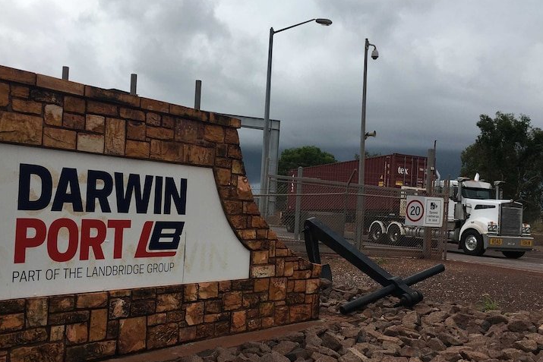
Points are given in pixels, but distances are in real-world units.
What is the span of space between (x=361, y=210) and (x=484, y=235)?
7.62 meters

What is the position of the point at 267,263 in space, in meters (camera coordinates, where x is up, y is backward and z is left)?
(-0.74, -5.11, 0.03)

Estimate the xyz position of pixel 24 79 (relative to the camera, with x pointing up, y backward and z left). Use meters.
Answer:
(0.62, -3.48, 1.51)

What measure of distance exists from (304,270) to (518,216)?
618 inches

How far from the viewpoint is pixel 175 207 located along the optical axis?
448cm

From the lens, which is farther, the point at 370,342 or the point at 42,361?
the point at 370,342

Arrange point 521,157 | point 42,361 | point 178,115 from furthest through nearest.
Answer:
point 521,157
point 178,115
point 42,361

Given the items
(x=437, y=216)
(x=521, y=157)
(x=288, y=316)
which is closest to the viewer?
(x=288, y=316)

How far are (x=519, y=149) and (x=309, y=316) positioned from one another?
35.6 m

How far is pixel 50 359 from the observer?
357cm

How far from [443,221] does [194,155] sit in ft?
35.1

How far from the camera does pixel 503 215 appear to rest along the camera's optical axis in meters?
18.8

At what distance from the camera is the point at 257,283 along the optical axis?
5.00 metres

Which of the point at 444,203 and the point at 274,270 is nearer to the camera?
the point at 274,270

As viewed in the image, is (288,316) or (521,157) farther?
(521,157)

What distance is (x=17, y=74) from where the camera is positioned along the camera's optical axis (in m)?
3.45

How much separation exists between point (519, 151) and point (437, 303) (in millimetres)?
33561

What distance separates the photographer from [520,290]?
30.0 feet

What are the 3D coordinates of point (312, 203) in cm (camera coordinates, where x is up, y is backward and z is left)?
(-84, -2104, -151)

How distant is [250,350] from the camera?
15.0ft

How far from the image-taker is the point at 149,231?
169 inches

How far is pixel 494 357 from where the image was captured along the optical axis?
4780 mm

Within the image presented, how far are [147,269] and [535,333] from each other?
3.85 m
